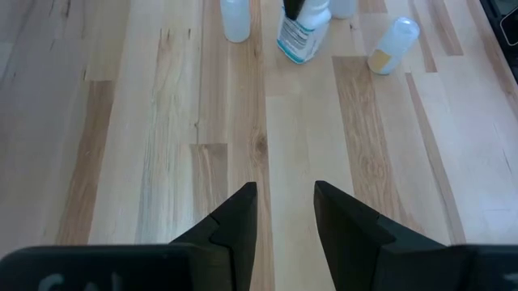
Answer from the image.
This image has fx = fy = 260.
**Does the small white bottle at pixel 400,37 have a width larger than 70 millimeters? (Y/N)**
N.

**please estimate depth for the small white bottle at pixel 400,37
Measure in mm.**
The range from the camera to the small white bottle at pixel 400,37 is 276 millimeters.

